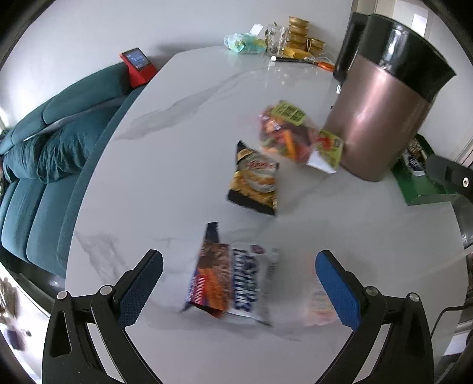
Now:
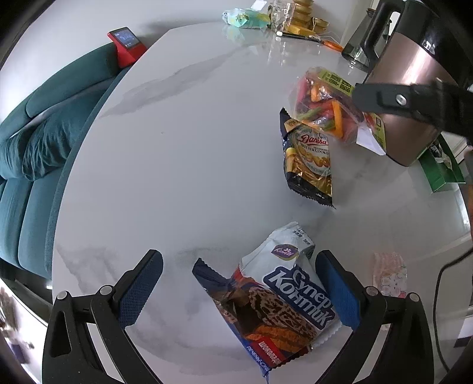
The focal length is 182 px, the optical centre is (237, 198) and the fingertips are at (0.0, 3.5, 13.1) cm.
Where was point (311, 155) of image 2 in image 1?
[256, 176]
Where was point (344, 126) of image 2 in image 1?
[297, 150]
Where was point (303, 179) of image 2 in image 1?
[242, 195]
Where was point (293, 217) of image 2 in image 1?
[240, 222]
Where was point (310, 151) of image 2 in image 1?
[256, 174]
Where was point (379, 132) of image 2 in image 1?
[334, 153]
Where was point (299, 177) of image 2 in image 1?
[238, 194]
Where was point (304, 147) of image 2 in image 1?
[251, 170]
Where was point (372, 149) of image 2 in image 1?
[323, 168]
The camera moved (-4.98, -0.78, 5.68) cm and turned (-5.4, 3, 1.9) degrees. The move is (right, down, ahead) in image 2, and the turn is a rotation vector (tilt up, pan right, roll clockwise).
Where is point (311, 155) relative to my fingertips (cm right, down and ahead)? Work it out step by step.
In image 1: (256, 176)
Lens distortion: too large to triangulate
Estimated depth ≈ 13.5 cm
Right of the camera ≈ 6.0 cm
Down from the camera ≈ -3.5 cm
Offset = (right, down, depth) − fingertips = (6.0, -3.5, 13.5) − (0.0, 3.5, 13.1) = (6.0, -7.0, 0.4) cm
Would the fingertips close on that exact spot? no
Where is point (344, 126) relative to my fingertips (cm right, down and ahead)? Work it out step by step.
In image 1: (297, 150)
Lens distortion: too large to triangulate
Estimated depth ≈ 15.2 cm
Right of the camera ≈ 11.0 cm
Down from the camera ≈ -7.4 cm
Offset = (right, down, depth) − fingertips = (11.0, -7.4, 15.2) − (0.0, 3.5, 13.1) = (11.0, -10.9, 2.1) cm
Would the fingertips close on that exact spot? no
